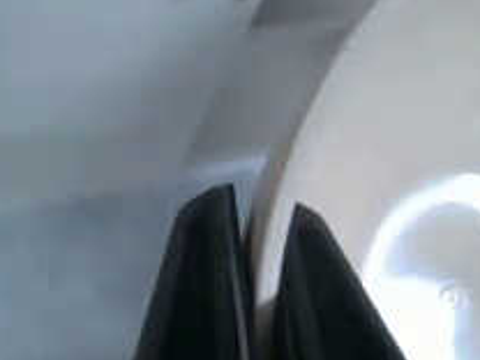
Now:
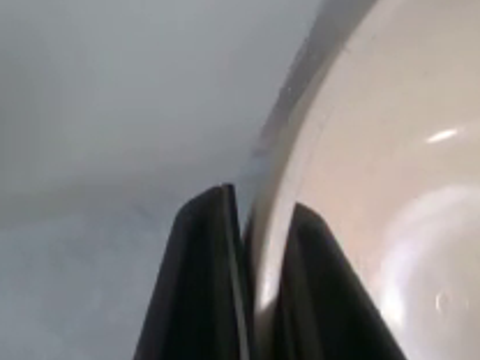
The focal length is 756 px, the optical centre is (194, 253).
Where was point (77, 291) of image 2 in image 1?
[32, 266]
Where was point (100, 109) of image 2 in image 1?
[58, 110]
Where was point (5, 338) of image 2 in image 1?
out of view
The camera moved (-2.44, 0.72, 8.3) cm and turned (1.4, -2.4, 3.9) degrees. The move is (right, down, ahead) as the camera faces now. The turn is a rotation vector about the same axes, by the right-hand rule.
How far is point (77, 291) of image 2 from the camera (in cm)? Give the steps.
In image 1: (32, 266)
Lens distortion: small
With the camera's turn undone = (32, 266) rotated by (-1.4, 2.4, -3.9) degrees = (67, 294)
Disparity in x = 67 - 77 = -10 px
Pixels from centre = 67 - 194 = -127 px
Depth = (focal length × move right - pixels from centre × move ahead) / disparity = (756 × (-2.44) - (-127) × 8.3) / (-10) = (-1844.64 - (-1054.1)) / (-10) = -790.54 / (-10) = 79.1 cm
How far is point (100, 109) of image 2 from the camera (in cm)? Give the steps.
In image 1: (58, 110)
Lens distortion: small
With the camera's turn undone = (58, 110) rotated by (-1.4, 2.4, -3.9) degrees = (82, 138)
Disparity in y = 138 - 109 = 29 px
Pixels from centre = 138 - 253 = -115 px
Depth = (focal length × move down - pixels from centre × move ahead) / disparity = (756 × 0.72 - (-115) × 8.3) / 29 = (544.32 - (-954.5)) / 29 = 1498.82 / 29 = 51.7 cm
